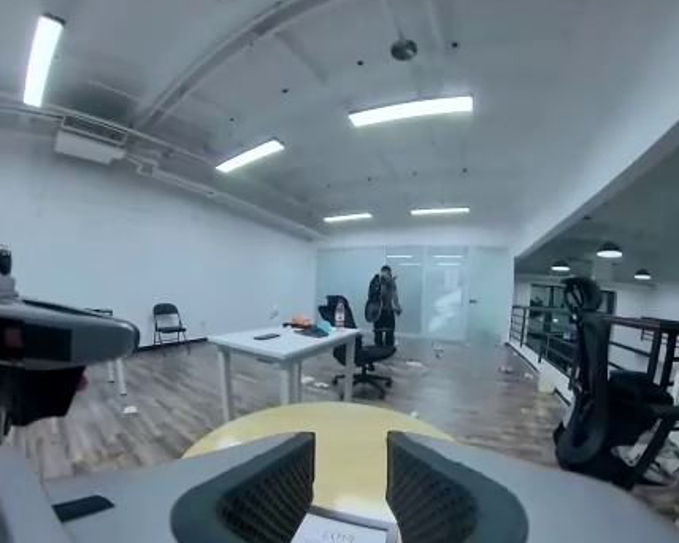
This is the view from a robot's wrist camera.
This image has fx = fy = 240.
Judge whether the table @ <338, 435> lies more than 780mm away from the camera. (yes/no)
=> no
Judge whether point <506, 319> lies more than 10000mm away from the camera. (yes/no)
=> no
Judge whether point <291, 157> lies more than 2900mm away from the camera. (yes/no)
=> yes
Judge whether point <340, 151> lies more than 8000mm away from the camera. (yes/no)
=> no
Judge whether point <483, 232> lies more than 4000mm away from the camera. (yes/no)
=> yes
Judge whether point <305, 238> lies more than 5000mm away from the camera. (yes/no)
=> yes
